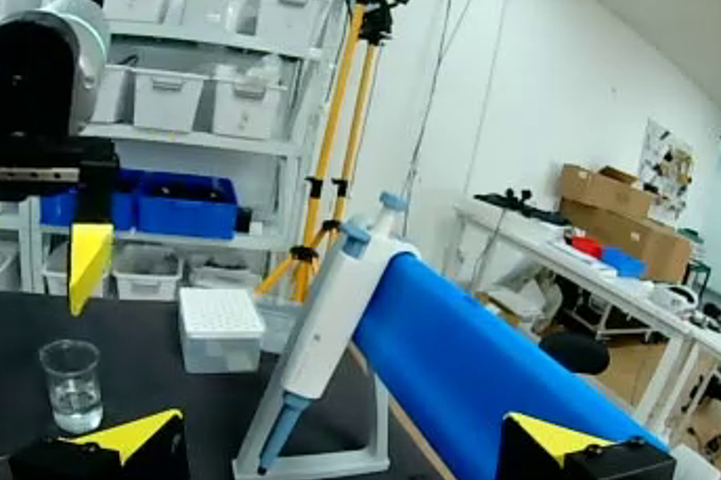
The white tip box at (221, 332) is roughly 11.2cm across.
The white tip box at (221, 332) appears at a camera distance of 54.1cm.
